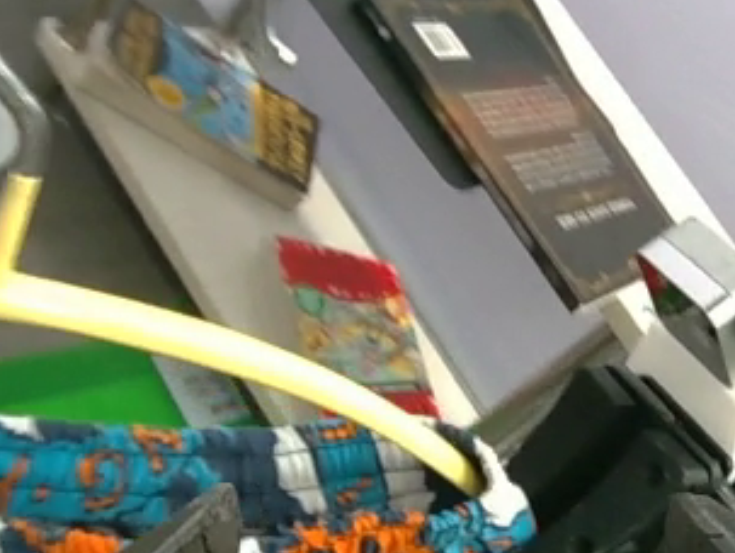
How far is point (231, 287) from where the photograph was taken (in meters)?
0.760

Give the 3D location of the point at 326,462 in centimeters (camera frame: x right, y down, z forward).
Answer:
(-1.1, 5.3, 27.1)

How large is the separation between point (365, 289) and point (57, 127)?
0.959 ft

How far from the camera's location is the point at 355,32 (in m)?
0.515

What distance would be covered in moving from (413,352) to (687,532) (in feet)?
2.247

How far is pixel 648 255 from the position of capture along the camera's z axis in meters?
0.280

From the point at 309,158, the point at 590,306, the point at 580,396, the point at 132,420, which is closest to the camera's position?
the point at 580,396

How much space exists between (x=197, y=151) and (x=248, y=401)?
0.211 m

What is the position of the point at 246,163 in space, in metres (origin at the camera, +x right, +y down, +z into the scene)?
(-0.099, -0.092, 0.827)

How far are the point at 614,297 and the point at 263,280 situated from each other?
349 millimetres

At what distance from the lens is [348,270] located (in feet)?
2.685

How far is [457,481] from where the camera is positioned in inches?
10.23

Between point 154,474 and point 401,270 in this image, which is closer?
point 154,474

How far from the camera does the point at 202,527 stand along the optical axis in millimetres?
118

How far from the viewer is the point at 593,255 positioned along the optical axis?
1.651ft

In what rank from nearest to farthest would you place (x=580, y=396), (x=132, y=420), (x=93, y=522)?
1. (x=93, y=522)
2. (x=580, y=396)
3. (x=132, y=420)

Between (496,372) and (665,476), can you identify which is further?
(496,372)

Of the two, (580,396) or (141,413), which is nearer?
(580,396)

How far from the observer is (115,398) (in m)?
0.713

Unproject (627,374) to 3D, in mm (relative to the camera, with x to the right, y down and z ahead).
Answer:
(85, 32, 305)

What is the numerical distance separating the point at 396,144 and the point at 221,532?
2.973 feet

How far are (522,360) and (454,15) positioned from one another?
1.529ft

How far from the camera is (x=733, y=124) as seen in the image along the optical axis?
2.700 feet
